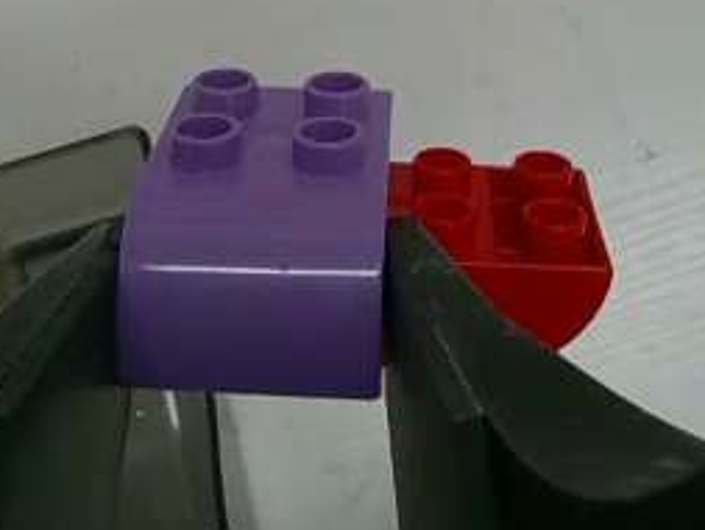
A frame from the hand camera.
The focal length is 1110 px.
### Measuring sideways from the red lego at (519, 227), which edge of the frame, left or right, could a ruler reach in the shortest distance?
right

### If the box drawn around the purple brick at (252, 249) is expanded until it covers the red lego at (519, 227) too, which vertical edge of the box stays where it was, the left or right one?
left

